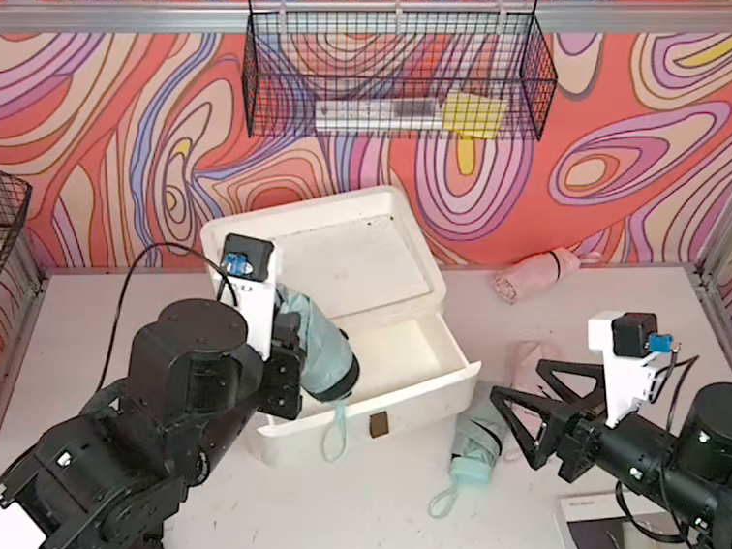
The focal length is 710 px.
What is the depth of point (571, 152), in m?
1.105
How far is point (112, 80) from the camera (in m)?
1.006
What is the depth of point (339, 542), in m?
0.918
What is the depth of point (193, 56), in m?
0.977
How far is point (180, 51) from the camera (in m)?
0.974
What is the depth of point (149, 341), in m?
0.425
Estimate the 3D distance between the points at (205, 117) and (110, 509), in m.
0.771
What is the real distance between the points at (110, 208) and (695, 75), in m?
0.915
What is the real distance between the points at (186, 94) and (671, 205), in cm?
79.8
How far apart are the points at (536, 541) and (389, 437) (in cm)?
26.8
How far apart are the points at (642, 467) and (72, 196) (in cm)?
94.8
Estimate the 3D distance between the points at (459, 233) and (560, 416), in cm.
68.3
